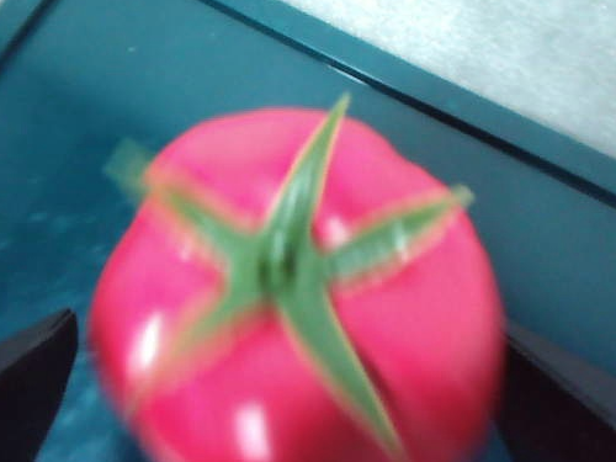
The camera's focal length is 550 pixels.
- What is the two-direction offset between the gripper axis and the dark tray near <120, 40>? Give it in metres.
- The alignment correction needed for the dark tray near <120, 40> in gripper coordinates is 0.049 metres left and 0.054 metres up.
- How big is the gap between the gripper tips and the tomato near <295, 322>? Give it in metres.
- The straight-line distance between the gripper tips and the tomato near <295, 322> is 0.039 metres.
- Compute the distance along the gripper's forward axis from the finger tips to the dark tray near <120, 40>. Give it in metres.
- The along-axis distance from the fingertips to the dark tray near <120, 40> works out to 0.075 metres.
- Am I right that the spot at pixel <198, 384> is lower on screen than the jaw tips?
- Yes.
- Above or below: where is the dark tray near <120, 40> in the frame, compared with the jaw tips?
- In the frame, the dark tray near <120, 40> is above the jaw tips.
